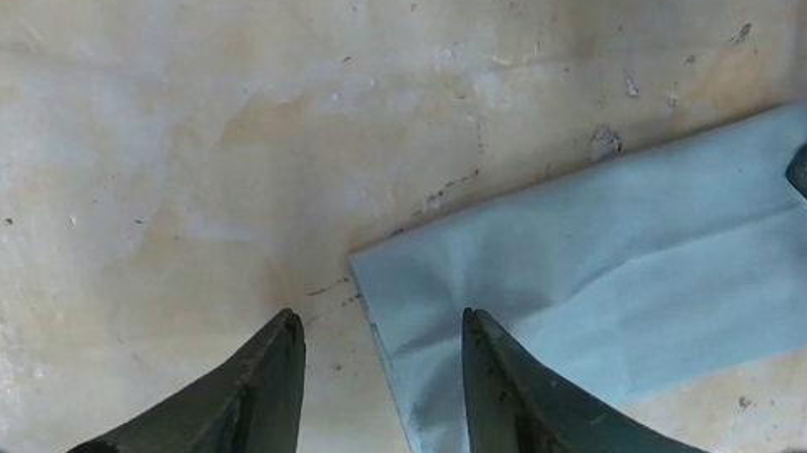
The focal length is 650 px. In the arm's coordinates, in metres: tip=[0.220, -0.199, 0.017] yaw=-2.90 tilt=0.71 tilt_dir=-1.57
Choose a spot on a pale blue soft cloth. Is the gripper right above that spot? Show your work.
Pale blue soft cloth: pixel (647, 271)
Going straight down, the gripper lands at: (378, 319)
Error right in the image ≈ 0.071 m
Error up in the image ≈ 0.008 m
Image right, in the arm's axes = (cos(yaw), sin(yaw)) = (cos(-2.90), sin(-2.90)) = (-0.971, -0.239)
Image up, in the arm's axes = (-sin(yaw), cos(yaw)) = (0.239, -0.971)
Move = error right · image right + error up · image up = 0.071 · (-0.971, -0.239) + 0.008 · (0.239, -0.971) = (-0.067, -0.025) m
Target = tip + move = (0.220, -0.199) + (-0.067, -0.025) = (0.153, -0.224) m
Length of the move = √((-0.067)² + (-0.025)²) = 0.072 m
Lined up (within 0.02 m)? 0.072 ≥ 0.02, so no
